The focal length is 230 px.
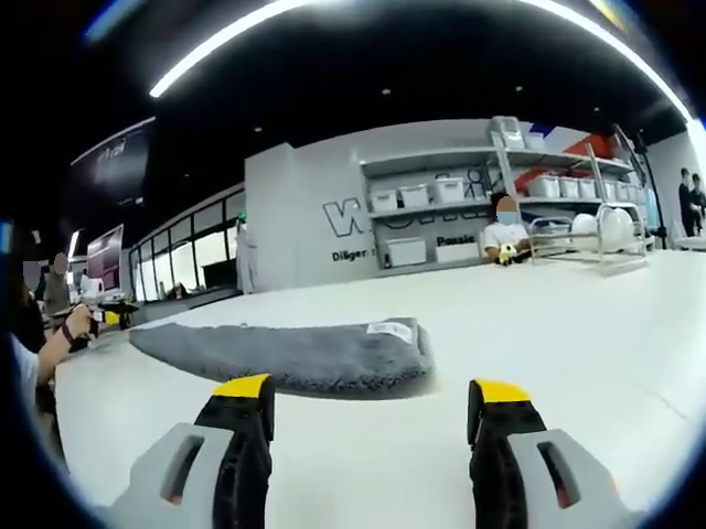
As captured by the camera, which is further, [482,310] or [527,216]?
[527,216]

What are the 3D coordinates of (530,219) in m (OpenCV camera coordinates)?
(2.088, -0.715, 2.394)

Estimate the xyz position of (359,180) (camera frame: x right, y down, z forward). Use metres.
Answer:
(-0.096, -1.201, 2.763)

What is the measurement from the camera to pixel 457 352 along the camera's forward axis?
22.6 cm

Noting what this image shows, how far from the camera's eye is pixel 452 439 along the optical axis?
10.6cm

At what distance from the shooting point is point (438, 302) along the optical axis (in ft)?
1.51

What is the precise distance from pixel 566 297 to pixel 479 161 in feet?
8.55

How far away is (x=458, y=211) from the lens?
258.2cm

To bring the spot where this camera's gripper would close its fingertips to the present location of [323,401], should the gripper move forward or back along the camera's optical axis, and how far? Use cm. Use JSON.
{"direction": "forward", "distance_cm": 4.3}

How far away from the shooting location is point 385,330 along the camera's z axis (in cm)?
24.3

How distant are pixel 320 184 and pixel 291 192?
1.267 feet

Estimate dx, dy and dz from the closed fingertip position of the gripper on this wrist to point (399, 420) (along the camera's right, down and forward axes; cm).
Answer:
(1.1, 4.3, 0.8)

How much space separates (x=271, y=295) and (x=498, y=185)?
279.8 centimetres

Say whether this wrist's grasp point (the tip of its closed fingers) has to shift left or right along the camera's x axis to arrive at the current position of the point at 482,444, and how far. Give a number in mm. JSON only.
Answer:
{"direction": "right", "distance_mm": 34}

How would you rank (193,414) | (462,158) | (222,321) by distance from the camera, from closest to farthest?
(193,414), (222,321), (462,158)

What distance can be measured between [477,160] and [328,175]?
73.15 inches

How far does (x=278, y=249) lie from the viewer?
2844 mm

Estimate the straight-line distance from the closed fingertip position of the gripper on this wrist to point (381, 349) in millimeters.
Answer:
91

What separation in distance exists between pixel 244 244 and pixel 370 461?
2.98 metres

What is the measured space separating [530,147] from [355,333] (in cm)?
284.3

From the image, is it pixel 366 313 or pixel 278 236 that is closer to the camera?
pixel 366 313

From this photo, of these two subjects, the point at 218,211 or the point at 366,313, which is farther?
the point at 218,211

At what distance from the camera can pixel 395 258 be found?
2.39 metres

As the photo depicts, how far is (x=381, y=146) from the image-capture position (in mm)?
2684

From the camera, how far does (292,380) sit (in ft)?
0.62

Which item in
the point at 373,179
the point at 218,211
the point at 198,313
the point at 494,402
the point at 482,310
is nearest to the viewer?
the point at 494,402

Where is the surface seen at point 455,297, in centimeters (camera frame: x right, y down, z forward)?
(19.4, 4.7, 48.7)
